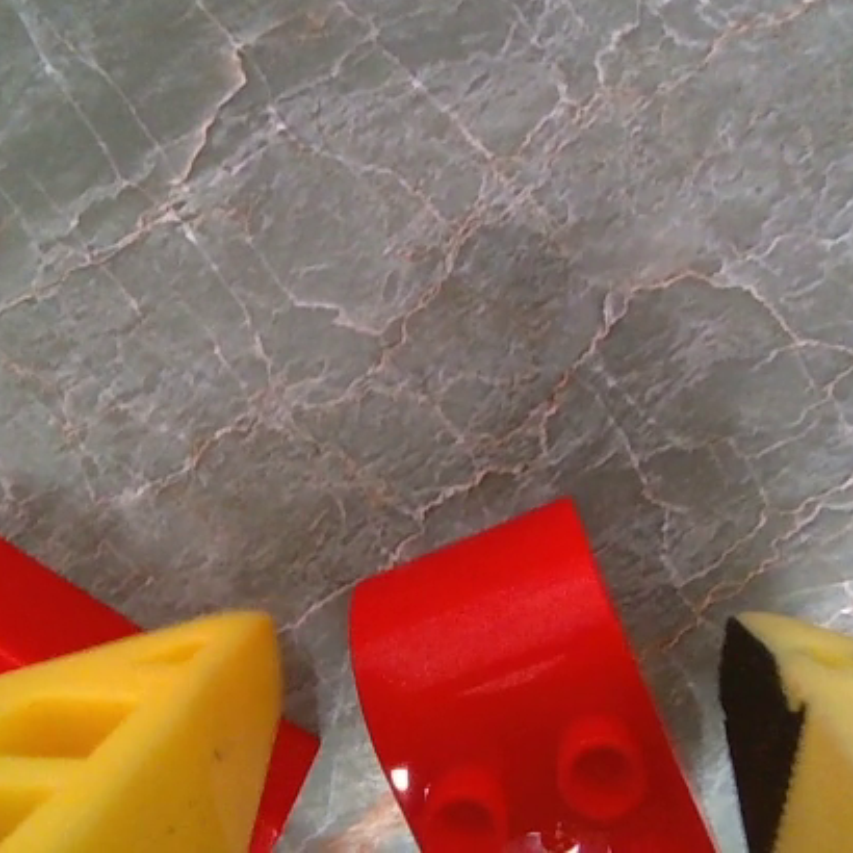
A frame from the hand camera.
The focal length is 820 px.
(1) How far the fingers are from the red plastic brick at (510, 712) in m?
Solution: 0.014 metres
